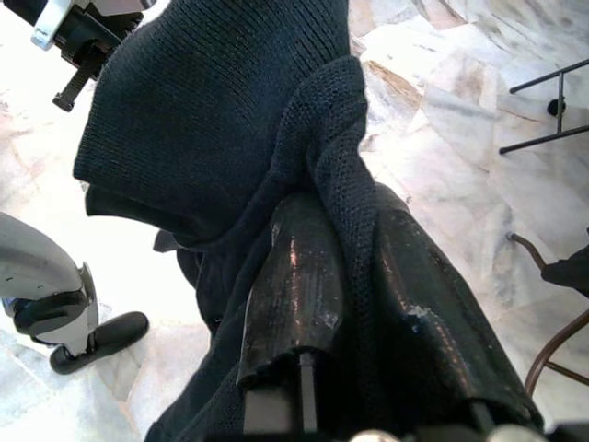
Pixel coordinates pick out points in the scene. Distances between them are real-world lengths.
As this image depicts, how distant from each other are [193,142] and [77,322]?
501 mm

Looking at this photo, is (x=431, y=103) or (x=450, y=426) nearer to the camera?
(x=450, y=426)

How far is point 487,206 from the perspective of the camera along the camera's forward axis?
115.8 centimetres

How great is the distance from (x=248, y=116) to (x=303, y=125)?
0.057 ft

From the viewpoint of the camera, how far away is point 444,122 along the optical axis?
4.254ft

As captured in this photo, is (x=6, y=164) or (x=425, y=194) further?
(x=425, y=194)

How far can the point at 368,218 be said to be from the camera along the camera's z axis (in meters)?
0.064

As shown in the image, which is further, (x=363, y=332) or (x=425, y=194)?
(x=425, y=194)

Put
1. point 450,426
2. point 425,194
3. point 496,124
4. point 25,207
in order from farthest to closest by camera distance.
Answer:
1. point 496,124
2. point 425,194
3. point 25,207
4. point 450,426

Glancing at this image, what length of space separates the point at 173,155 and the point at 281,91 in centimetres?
3.3

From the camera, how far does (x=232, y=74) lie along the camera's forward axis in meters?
0.082

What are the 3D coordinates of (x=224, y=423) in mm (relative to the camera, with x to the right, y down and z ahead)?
(-15, 42, 76)

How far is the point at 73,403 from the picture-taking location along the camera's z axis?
0.747 meters

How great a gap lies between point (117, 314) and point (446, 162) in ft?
3.404

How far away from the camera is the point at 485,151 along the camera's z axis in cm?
127.2

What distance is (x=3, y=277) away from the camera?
348 mm

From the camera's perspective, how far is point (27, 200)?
0.890 m

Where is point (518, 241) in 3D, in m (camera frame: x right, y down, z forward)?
(0.641, 0.070, 1.071)

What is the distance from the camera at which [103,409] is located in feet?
2.376

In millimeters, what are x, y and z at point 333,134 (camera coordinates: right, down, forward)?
(7, -16, 73)

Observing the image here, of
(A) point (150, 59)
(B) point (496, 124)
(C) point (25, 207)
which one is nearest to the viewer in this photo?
(A) point (150, 59)

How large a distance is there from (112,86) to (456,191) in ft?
3.936

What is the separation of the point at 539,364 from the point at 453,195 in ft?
1.680
